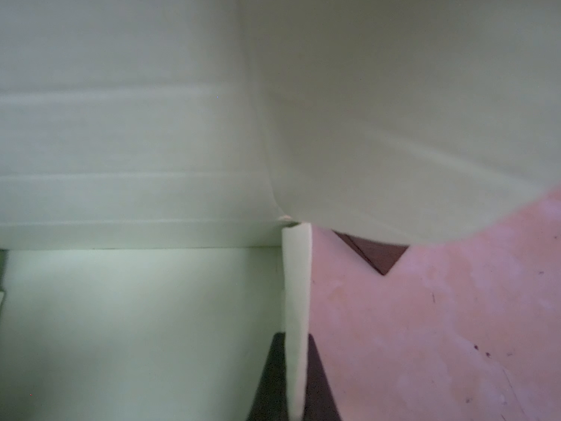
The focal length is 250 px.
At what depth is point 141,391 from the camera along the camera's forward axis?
12.1cm

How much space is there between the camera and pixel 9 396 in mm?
122

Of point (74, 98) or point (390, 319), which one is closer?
point (74, 98)

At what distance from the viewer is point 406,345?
133 millimetres

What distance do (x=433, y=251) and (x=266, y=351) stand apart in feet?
0.356

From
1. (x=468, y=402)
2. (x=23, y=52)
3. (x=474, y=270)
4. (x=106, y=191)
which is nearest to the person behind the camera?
(x=23, y=52)

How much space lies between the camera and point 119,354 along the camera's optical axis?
125 mm

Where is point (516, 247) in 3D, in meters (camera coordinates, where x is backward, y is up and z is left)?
(-0.141, -0.020, -0.135)

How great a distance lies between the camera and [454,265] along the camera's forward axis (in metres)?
0.143

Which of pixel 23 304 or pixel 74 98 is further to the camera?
pixel 23 304

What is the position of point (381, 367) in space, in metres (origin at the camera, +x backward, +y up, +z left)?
(-0.131, -0.076, -0.052)

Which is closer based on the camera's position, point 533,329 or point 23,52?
point 23,52

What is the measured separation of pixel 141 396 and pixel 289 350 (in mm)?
93

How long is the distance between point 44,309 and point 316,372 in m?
0.141

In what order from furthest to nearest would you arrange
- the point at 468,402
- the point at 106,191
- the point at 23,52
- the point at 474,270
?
the point at 474,270 > the point at 468,402 > the point at 106,191 > the point at 23,52

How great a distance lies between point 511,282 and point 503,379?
0.046m

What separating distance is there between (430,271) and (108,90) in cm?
16.2

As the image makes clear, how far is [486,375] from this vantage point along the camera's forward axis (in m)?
0.122

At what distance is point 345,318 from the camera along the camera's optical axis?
0.143m

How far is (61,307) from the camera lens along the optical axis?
0.428ft

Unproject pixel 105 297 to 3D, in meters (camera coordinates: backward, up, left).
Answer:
(-0.132, -0.042, 0.090)

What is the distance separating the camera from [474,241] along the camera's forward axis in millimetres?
146

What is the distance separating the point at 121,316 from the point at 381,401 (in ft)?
0.446
